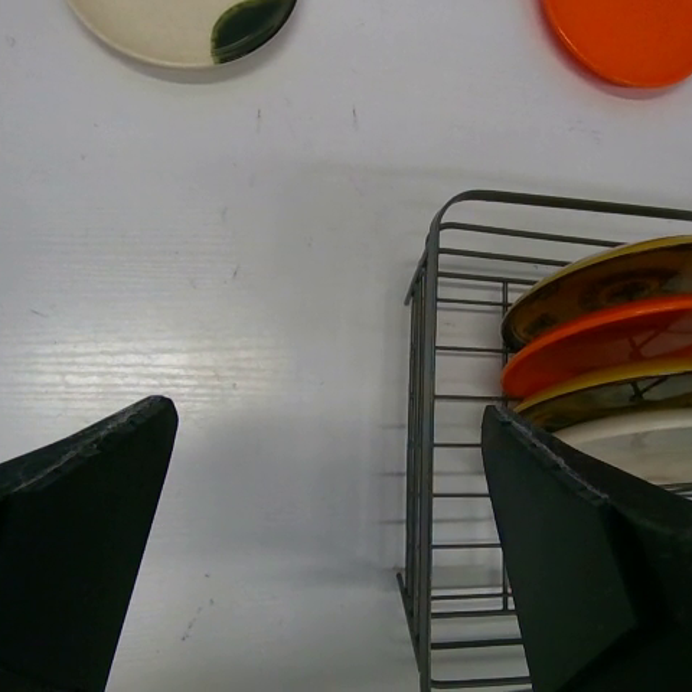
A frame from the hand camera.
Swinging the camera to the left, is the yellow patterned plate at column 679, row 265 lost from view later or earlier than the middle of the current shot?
earlier
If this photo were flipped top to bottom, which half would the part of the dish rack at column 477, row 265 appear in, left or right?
right
